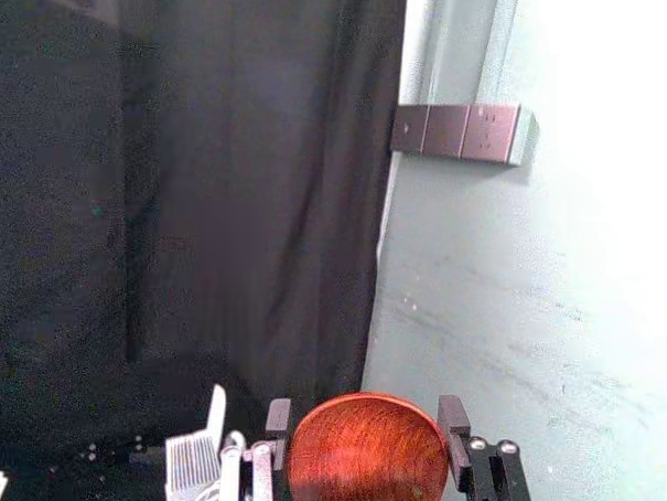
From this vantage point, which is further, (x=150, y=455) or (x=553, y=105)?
(x=553, y=105)

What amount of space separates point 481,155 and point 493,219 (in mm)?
109

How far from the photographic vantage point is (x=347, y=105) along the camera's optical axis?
83.5cm

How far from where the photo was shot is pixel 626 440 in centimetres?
56.2

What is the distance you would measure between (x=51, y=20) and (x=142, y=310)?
48.0cm

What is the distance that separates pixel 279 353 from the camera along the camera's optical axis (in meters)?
0.954

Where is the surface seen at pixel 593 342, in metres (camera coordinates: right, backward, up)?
(0.360, -0.593, -0.128)

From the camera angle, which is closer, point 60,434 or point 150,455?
point 150,455

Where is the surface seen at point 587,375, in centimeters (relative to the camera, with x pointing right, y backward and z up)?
(35.5, -60.0, -17.5)

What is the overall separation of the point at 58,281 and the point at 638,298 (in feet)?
2.819

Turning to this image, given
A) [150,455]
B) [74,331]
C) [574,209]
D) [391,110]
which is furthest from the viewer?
[391,110]

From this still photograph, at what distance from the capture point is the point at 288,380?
0.975 metres

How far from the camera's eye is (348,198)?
879mm

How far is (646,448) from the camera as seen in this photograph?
1.786ft

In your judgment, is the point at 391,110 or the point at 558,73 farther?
the point at 391,110

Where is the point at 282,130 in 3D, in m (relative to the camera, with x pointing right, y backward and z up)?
(-0.094, -0.809, 0.223)

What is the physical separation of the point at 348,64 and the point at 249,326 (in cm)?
55.6

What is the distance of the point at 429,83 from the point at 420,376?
1.845 feet

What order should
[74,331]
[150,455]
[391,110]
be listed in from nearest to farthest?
1. [150,455]
2. [74,331]
3. [391,110]

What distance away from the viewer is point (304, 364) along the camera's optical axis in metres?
0.975

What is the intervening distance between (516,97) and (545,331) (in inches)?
14.41

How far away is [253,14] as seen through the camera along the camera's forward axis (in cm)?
73.4

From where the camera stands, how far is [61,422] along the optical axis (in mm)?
653
